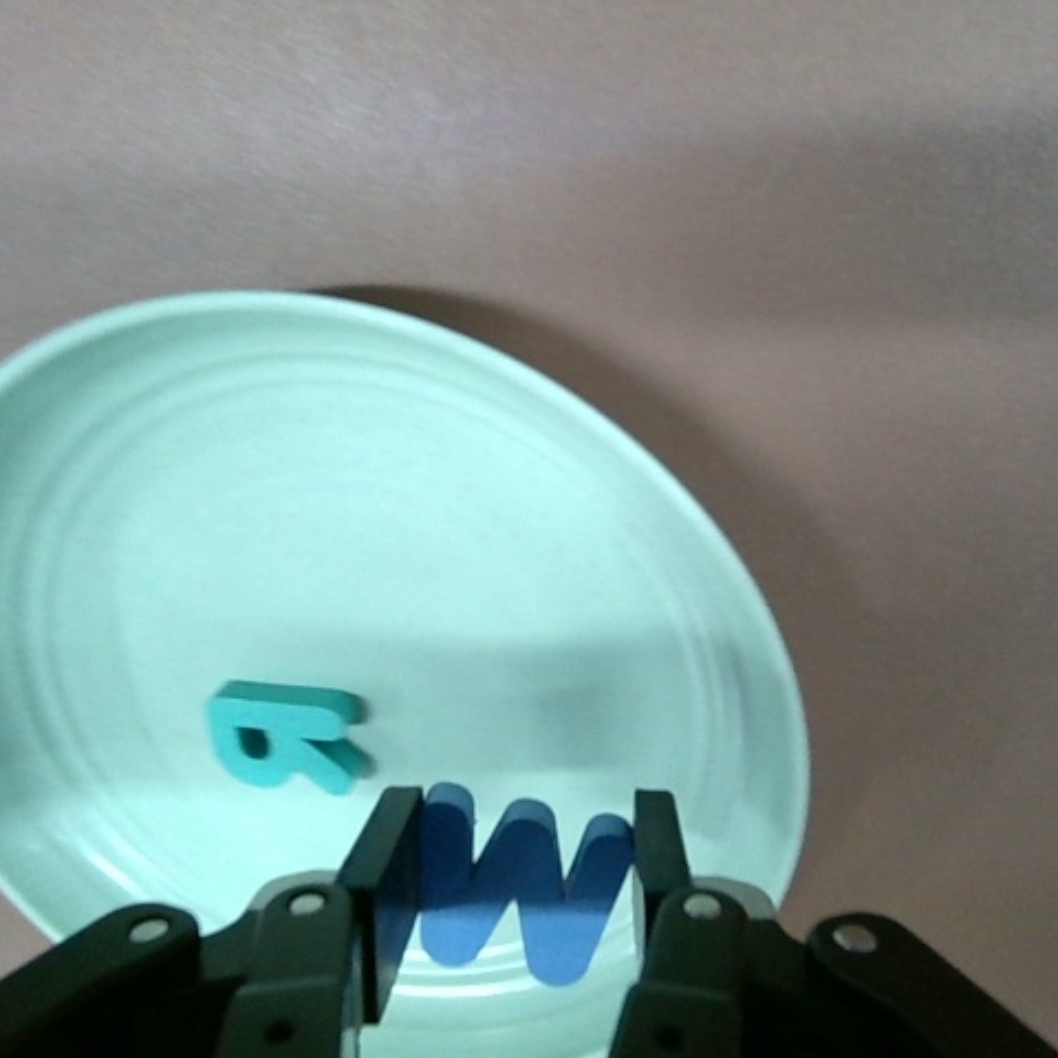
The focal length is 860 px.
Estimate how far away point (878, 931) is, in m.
0.108
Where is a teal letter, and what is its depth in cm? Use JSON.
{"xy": [289, 735], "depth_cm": 19.7}
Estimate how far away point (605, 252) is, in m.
0.159
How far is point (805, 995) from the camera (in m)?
0.106
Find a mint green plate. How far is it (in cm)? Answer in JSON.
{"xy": [131, 505], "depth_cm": 18.8}
